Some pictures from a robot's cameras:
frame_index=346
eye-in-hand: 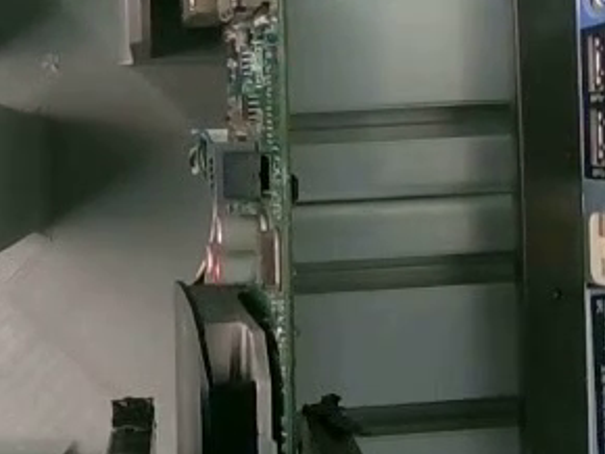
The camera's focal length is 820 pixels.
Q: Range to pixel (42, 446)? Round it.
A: Roughly 0.21 m from the viewpoint.
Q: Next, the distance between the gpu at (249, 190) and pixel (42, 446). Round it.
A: Estimated: 0.11 m.
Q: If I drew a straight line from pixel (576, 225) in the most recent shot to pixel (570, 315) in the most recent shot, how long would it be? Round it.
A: Roughly 0.02 m in a straight line.
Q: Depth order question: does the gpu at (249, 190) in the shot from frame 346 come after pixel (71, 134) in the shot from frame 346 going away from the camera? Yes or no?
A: No.
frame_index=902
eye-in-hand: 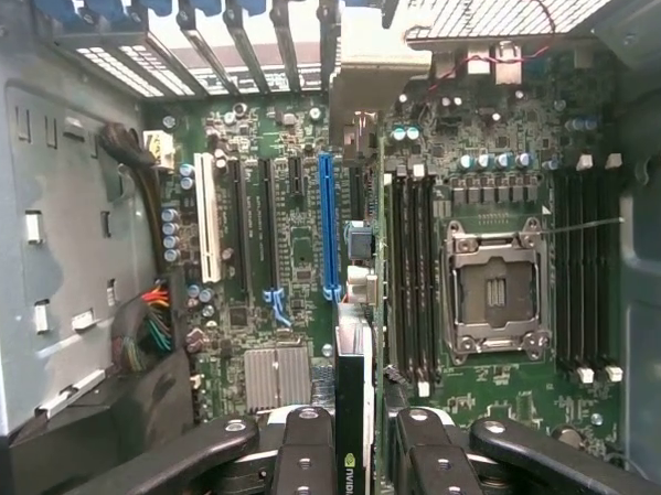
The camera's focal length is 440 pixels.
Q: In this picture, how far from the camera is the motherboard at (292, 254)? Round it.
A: The depth is 0.30 m.
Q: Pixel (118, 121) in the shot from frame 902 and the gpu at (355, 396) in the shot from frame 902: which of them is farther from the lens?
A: Probably pixel (118, 121) in the shot from frame 902.
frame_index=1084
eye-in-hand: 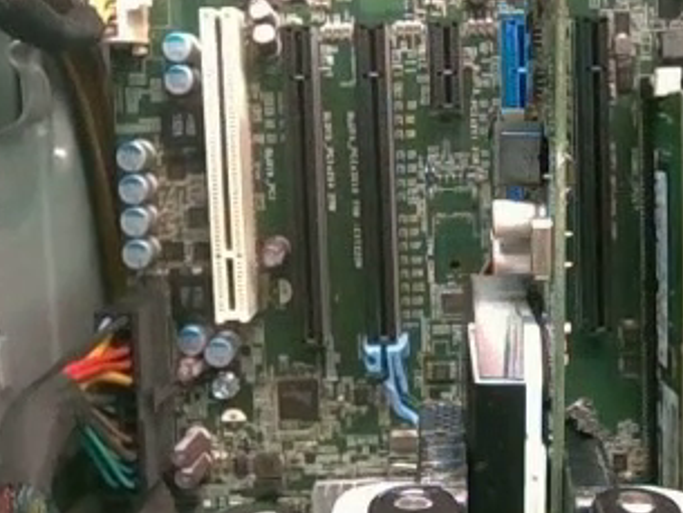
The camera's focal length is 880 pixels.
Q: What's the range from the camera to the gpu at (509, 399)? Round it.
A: Somewhere near 0.12 m.
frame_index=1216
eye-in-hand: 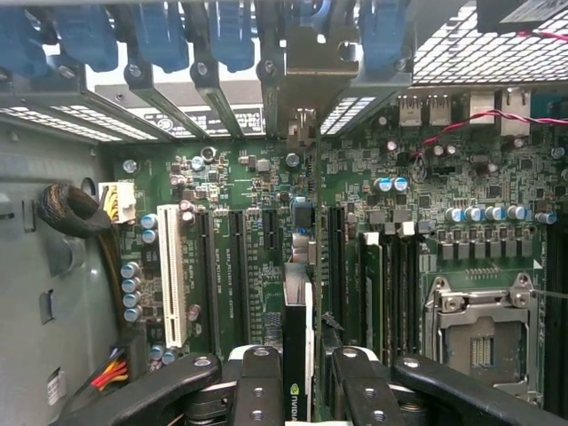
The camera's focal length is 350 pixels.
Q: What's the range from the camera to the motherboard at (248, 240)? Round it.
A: About 0.22 m from the camera.
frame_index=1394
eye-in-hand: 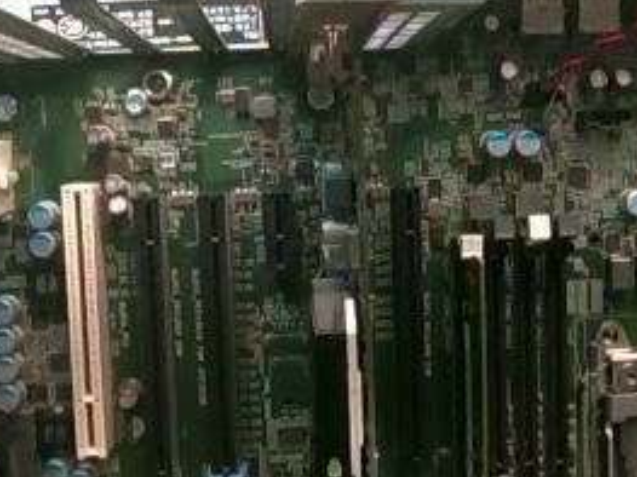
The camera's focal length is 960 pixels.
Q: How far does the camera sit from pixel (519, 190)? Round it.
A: It's 0.31 m away.
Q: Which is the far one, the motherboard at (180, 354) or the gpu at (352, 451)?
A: Looks like the motherboard.
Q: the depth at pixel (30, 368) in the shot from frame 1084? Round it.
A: 0.23 m, roughly.
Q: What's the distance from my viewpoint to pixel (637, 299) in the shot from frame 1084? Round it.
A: Pixel (637, 299) in the shot from frame 1084 sits about 0.25 m away.
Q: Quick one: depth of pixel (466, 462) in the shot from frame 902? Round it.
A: It's about 0.08 m away.
